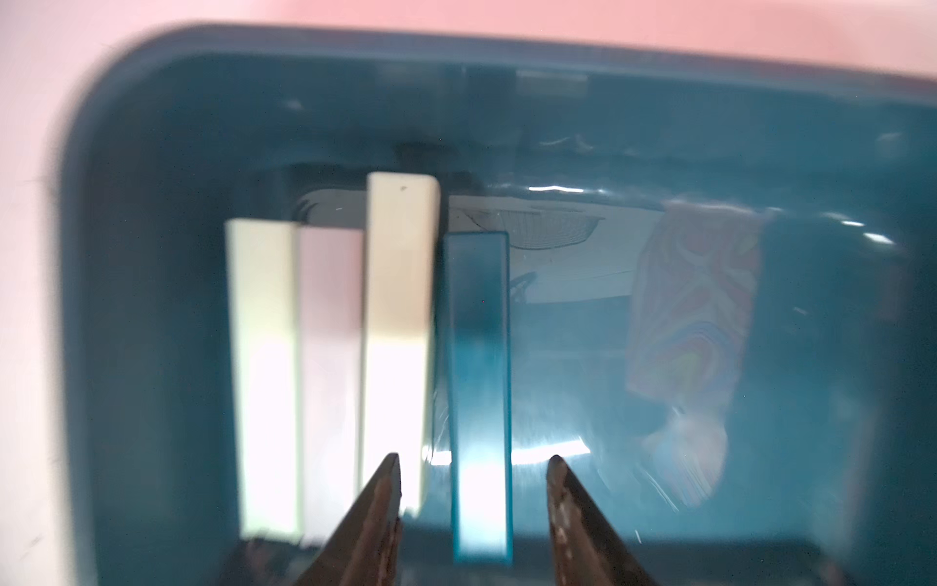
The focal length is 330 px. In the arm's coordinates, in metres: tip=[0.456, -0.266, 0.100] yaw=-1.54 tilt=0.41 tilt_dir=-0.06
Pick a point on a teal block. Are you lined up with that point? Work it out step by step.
Teal block: pixel (479, 385)
Going straight down, the gripper lands at: (464, 407)
Offset right in the image ≈ 0.006 m
Offset up in the image ≈ 0.009 m
Image right, in the arm's axes = (cos(yaw), sin(yaw)) = (cos(-1.54), sin(-1.54)) = (0.031, -1.000)
Image up, in the arm's axes = (-sin(yaw), cos(yaw)) = (1.000, 0.031)
Move = offset right × image right + offset up × image up = 0.006 × (0.031, -1.000) + 0.009 × (1.000, 0.031) = (0.009, -0.006) m
Goal = tip + move = (0.456, -0.266) + (0.009, -0.006) = (0.465, -0.272) m
Length of the move = √(0.009² + (-0.006)²) = 0.011 m
Lined up (within 0.02 m)? 0.011 < 0.02, so yes
